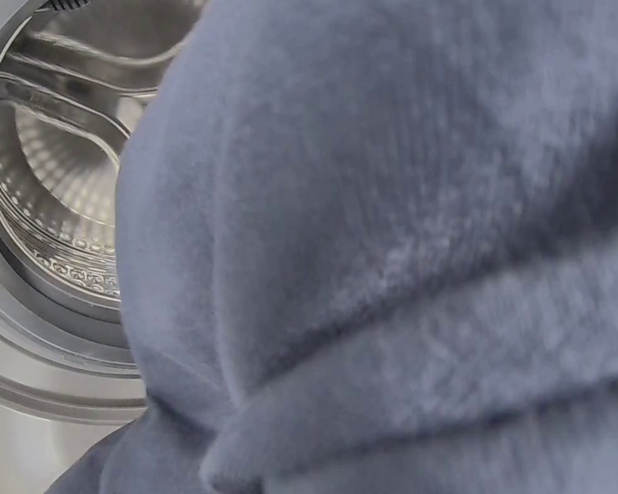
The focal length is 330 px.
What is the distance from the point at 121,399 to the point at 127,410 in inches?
0.72

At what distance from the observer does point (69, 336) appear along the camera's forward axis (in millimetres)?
207

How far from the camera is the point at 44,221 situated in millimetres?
383

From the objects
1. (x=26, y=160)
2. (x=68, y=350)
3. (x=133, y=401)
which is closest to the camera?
(x=68, y=350)

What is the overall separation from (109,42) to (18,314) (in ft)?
1.139

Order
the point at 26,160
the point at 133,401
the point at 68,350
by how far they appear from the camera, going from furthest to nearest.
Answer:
the point at 26,160 > the point at 133,401 > the point at 68,350

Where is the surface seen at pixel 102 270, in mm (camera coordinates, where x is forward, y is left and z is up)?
(456, 317, -32)

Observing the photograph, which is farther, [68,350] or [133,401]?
[133,401]

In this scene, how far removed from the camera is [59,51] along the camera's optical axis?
0.314 meters

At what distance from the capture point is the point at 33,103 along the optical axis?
326 mm

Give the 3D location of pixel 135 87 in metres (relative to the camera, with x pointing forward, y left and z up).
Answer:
(0.375, 0.222, 0.208)

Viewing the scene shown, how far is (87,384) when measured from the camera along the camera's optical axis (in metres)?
0.225

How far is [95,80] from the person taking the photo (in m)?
0.348

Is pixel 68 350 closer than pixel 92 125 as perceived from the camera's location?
Yes

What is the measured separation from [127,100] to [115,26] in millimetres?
98

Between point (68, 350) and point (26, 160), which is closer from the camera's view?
point (68, 350)

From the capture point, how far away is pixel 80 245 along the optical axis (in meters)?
0.426

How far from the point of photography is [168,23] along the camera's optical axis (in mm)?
364

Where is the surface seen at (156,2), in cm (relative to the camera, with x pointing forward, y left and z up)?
(34.7, 19.4, 31.7)

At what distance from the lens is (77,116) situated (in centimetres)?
36.0

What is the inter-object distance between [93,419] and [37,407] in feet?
0.172

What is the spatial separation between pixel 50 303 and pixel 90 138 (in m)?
0.261

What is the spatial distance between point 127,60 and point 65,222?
0.236 metres
